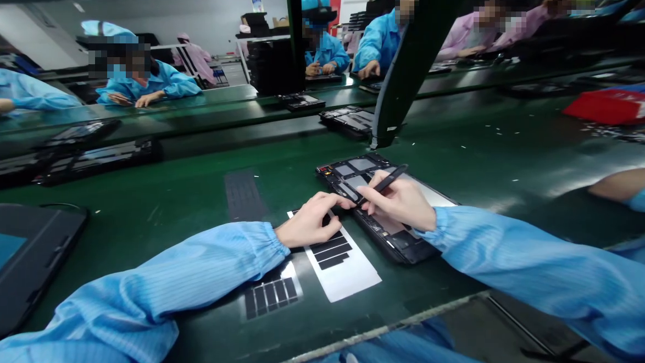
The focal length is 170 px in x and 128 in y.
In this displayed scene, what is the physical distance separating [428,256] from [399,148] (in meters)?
0.325

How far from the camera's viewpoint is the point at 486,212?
0.751 feet

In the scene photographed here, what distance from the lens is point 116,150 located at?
0.406 meters

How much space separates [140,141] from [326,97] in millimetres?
983

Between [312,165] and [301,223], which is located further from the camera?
[312,165]

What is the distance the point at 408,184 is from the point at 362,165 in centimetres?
14.5

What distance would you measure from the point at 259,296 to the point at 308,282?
6.3 centimetres

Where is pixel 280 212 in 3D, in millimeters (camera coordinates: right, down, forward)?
(-75, 72, 297)

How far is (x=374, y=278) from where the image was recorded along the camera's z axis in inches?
9.10

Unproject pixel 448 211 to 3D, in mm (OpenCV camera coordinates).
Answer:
(152, 48, 234)

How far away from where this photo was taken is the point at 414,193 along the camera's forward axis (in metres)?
0.230

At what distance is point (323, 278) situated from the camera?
227 millimetres

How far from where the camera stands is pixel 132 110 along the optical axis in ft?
2.457

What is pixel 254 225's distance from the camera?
0.765 feet

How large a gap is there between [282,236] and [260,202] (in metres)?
0.114

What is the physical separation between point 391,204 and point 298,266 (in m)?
0.164

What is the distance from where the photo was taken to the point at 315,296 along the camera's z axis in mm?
212

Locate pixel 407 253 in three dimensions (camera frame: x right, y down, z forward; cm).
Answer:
(10.4, 11.9, 23.4)

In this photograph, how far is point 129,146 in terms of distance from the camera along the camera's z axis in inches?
16.80
